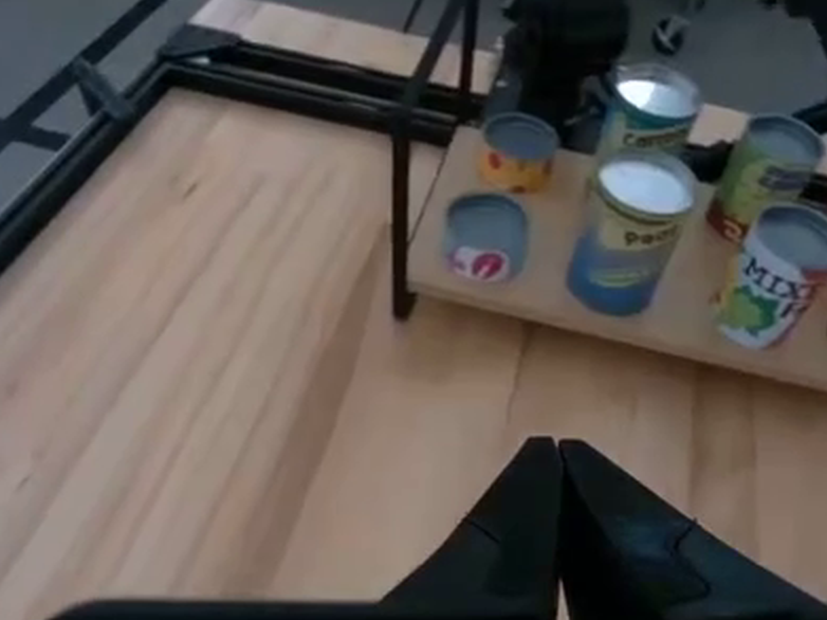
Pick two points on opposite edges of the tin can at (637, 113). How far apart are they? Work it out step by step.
True size: about 6.0 cm
Edge pixels: (609, 107), (689, 126)
Size in pixels = sqrt((689 - 609)^2 + (126 - 107)^2) = 82 px
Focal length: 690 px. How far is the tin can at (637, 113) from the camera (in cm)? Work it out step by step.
Depth = focal length * true size / size in pixels = 690 * 6.0 / 82 = 50.5 cm
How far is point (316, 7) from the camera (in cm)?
241.1
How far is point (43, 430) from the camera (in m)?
0.43
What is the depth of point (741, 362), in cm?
49.7
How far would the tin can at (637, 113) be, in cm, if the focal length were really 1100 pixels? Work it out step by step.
Depth = focal length * true size / size in pixels = 1100 * 6.0 / 82 = 80.5 cm
